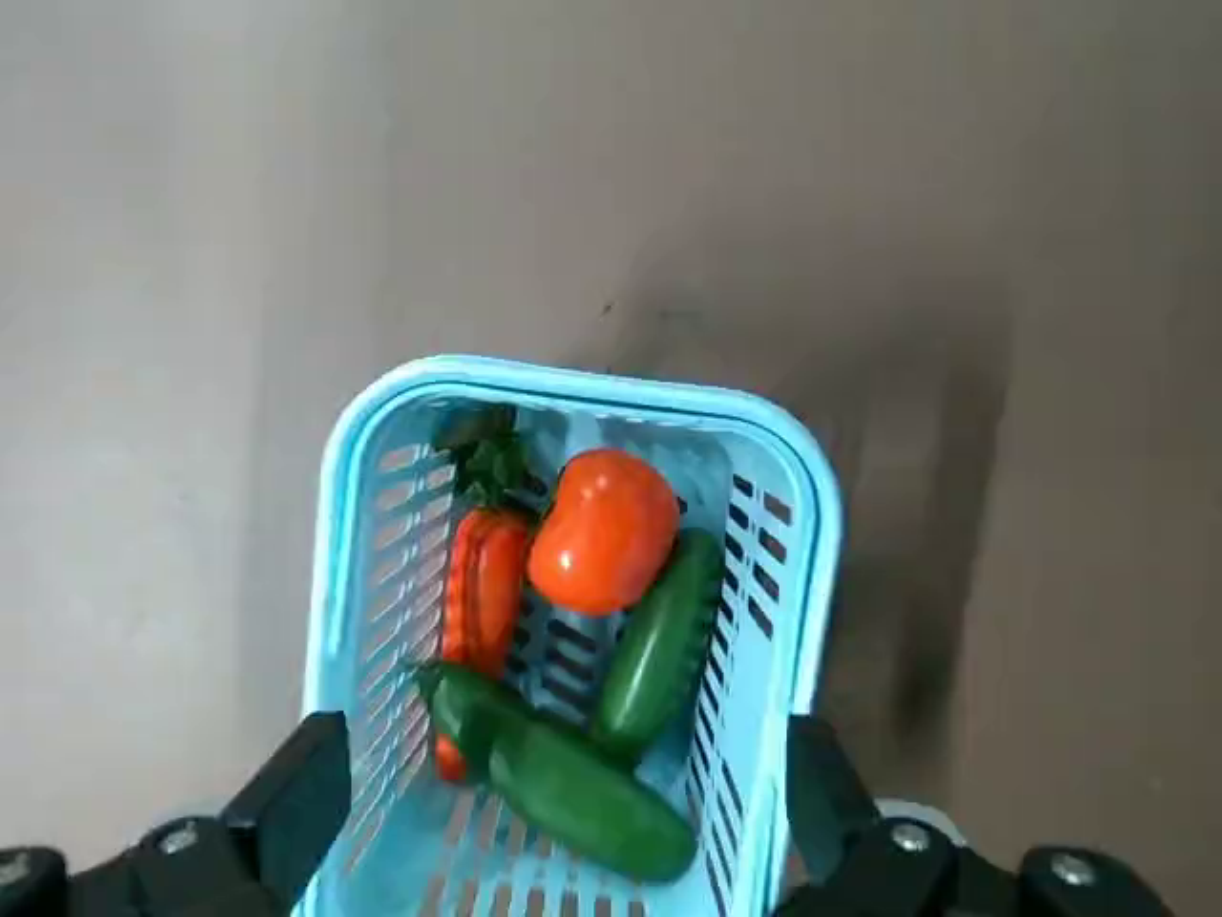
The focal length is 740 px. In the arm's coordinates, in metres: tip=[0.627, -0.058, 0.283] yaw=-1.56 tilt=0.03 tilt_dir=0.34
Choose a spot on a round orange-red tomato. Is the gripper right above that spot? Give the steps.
Round orange-red tomato: pixel (602, 533)
Where the gripper would land: (600, 536)
Error right in the picture: about 0.001 m
Error up in the picture: about 0.001 m
Picture right, in the arm's axes = (cos(yaw), sin(yaw)) = (cos(-1.56), sin(-1.56)) = (0.011, -1.000)
Picture up, in the arm's axes = (-sin(yaw), cos(yaw)) = (1.000, 0.011)
Move = error right * picture right + error up * picture up = 0.001 * (0.011, -1.000) + 0.001 * (1.000, 0.011) = (0.001, -0.001) m
Target = tip + move = (0.627, -0.058) + (0.001, -0.001) = (0.628, -0.059) m
Distance to move = sqrt(0.001^2 + (-0.001)^2) = 0.001 m
Lined up (within 0.02 m)? 0.001 < 0.02, so yes
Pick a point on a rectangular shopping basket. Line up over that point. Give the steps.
Rectangular shopping basket: pixel (571, 383)
Where the gripper would land: (600, 536)
Error right in the picture: about -0.007 m
Error up in the picture: about 0.073 m
Picture right, in the arm's axes = (cos(yaw), sin(yaw)) = (cos(-1.56), sin(-1.56)) = (0.011, -1.000)
Picture up, in the arm's axes = (-sin(yaw), cos(yaw)) = (1.000, 0.011)
Move = error right * picture right + error up * picture up = -0.007 * (0.011, -1.000) + 0.073 * (1.000, 0.011) = (0.073, 0.008) m
Target = tip + move = (0.627, -0.058) + (0.073, 0.008) = (0.700, -0.050) m
Distance to move = sqrt(0.073^2 + 0.008^2) = 0.073 m
Lined up to begin with (within 0.02 m)? 0.073 >= 0.02, so no
